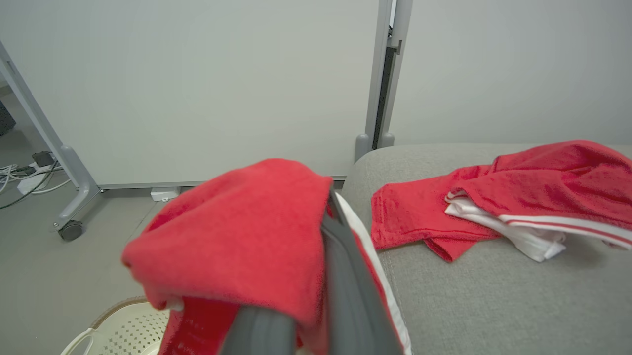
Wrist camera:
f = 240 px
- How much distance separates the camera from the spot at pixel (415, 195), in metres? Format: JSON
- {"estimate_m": 0.322}
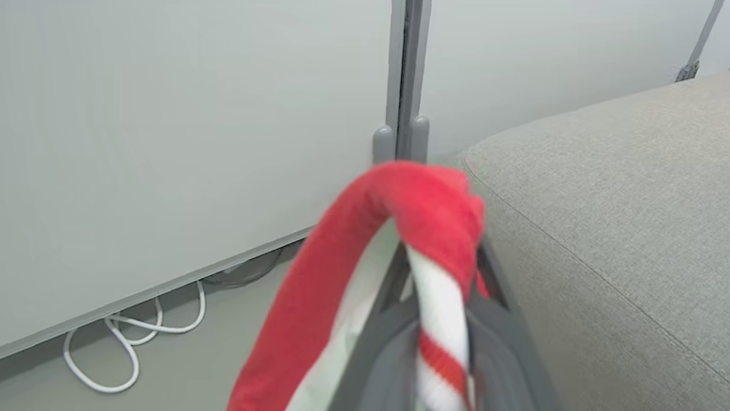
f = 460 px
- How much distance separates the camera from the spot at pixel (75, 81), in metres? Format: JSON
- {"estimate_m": 0.546}
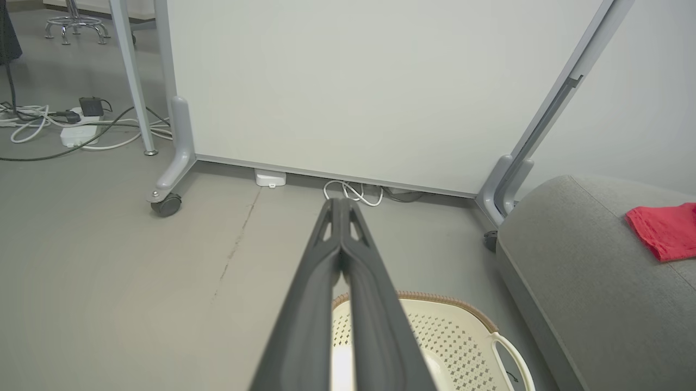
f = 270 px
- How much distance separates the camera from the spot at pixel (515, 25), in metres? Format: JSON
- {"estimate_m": 0.600}
